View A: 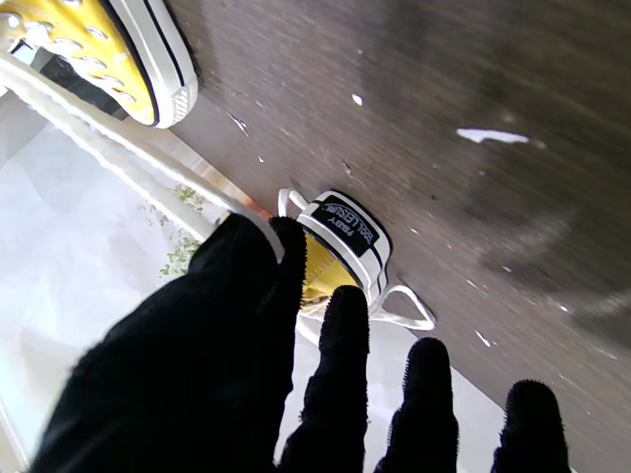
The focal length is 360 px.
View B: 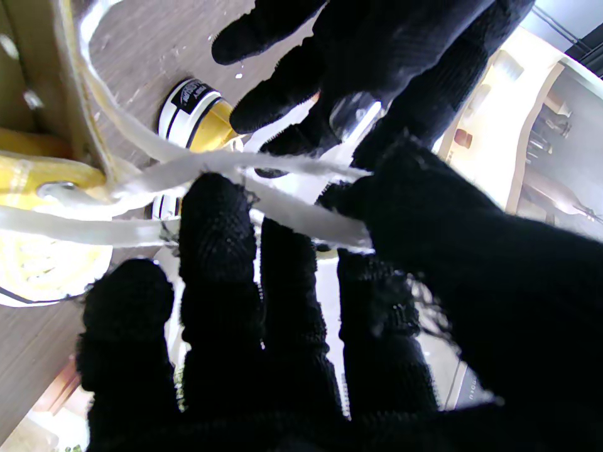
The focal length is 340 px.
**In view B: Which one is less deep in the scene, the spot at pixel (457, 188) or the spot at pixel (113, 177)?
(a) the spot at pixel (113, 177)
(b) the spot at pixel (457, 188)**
(b)

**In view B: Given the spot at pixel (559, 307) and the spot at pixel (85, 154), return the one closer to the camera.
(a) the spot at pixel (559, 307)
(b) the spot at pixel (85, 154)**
(a)

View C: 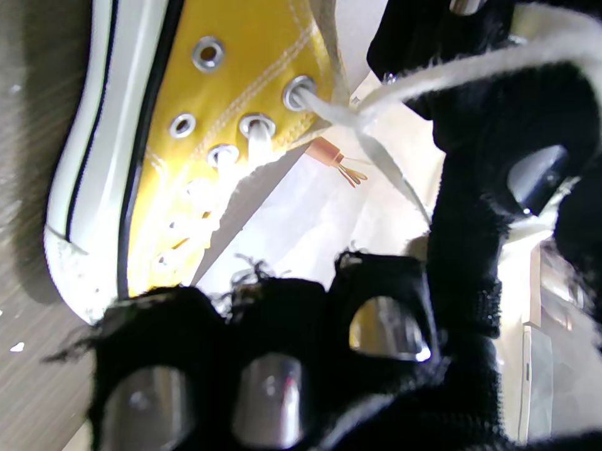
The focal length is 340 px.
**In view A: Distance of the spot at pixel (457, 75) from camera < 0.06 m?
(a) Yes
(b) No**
(b)

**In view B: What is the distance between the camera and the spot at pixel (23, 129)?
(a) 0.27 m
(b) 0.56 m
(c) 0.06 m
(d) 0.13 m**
(d)

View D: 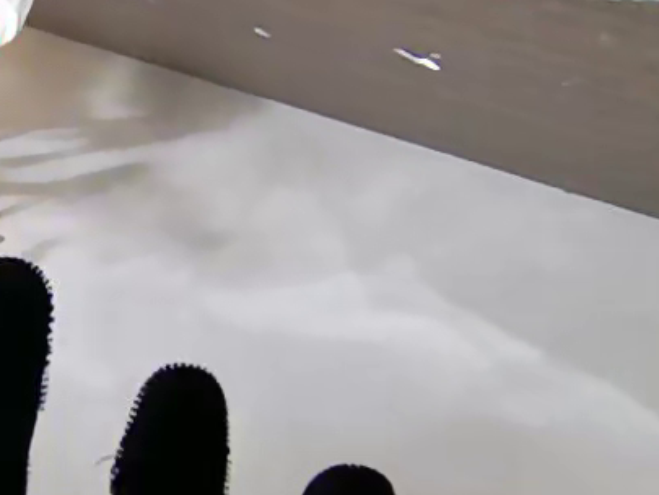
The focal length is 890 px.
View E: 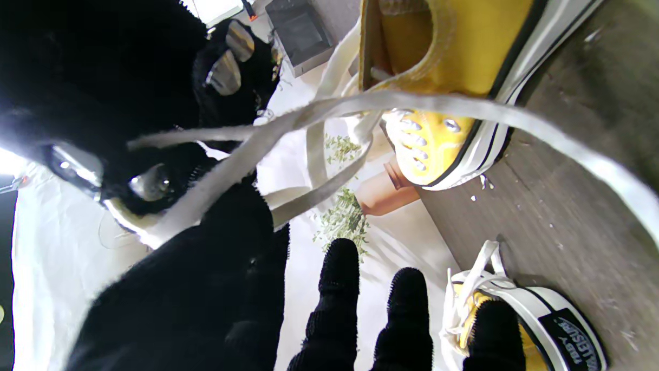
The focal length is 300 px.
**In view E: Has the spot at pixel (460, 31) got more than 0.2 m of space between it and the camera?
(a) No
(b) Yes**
(a)

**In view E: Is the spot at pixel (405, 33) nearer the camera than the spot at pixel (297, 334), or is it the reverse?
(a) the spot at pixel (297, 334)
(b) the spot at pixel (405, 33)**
(b)

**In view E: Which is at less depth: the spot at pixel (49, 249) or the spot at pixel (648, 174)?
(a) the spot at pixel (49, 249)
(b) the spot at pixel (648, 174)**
(b)

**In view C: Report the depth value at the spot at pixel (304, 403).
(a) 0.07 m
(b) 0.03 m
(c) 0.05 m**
(a)

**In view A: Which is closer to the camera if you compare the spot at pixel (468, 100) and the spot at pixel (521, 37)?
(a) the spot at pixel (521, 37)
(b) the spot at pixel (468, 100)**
(a)

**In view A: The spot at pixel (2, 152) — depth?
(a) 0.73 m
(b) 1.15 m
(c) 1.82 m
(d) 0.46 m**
(a)

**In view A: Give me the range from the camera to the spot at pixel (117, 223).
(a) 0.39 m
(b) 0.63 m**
(b)

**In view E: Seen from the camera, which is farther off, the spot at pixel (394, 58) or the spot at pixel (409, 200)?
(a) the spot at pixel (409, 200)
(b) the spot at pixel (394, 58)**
(a)

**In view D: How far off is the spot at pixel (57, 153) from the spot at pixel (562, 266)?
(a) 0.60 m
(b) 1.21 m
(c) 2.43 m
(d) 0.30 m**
(d)

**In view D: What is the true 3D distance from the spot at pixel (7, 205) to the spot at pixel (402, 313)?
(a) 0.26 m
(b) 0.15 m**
(a)

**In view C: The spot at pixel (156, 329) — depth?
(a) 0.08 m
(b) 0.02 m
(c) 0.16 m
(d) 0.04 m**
(a)

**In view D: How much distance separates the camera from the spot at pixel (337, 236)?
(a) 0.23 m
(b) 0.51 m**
(b)

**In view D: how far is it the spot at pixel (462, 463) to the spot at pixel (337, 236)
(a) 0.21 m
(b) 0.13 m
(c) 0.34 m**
(b)

